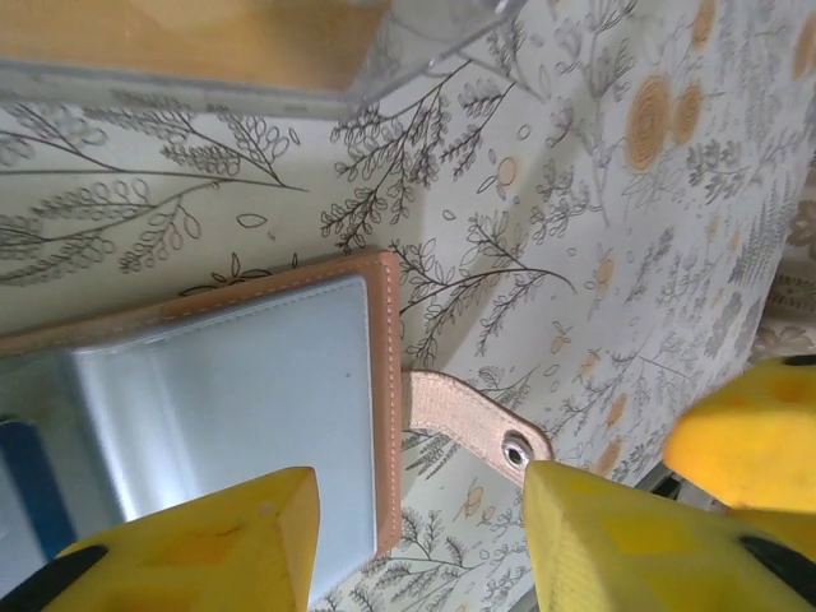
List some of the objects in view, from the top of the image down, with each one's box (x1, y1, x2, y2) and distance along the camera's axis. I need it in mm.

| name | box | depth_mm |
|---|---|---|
| clear plastic box | [0, 0, 525, 119] | 102 |
| leather wallet | [0, 251, 552, 601] | 92 |

